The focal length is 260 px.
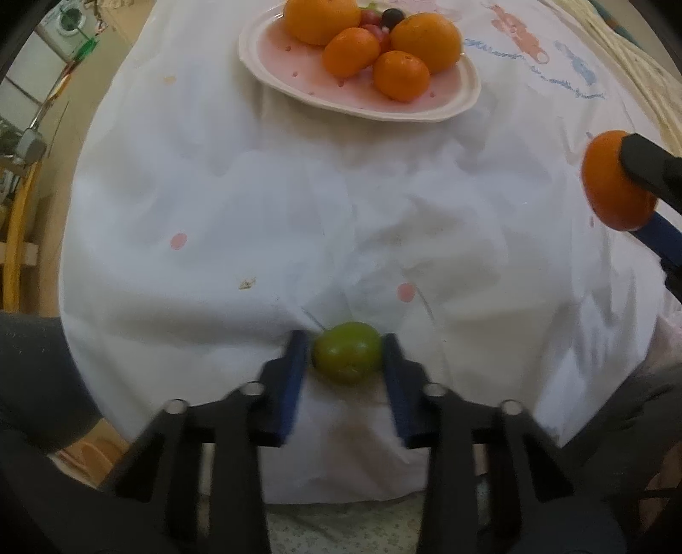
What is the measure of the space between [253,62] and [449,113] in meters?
0.136

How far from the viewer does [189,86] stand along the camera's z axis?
0.128 metres

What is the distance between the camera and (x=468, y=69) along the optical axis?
155 millimetres

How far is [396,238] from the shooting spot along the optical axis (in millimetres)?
141

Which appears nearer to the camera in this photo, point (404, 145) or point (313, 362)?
point (313, 362)

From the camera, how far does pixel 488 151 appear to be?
0.156m

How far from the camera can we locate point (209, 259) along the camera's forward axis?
121mm

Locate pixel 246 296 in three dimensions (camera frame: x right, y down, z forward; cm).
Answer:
(-4.6, 1.1, 11.9)

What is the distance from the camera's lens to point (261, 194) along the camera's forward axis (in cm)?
13.7

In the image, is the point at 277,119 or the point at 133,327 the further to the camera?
the point at 277,119

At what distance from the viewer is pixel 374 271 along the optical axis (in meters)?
0.135

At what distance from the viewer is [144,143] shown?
0.118 m

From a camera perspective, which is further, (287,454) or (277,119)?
(277,119)

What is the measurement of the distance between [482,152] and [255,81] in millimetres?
170

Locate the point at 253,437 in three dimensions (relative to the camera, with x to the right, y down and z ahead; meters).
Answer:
(-0.026, 0.047, 0.062)

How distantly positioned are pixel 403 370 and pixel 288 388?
0.041 m

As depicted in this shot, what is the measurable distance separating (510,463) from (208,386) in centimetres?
12.8

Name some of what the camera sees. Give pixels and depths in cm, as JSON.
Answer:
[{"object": "small green fruit", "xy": [347, 351], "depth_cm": 10.6}]
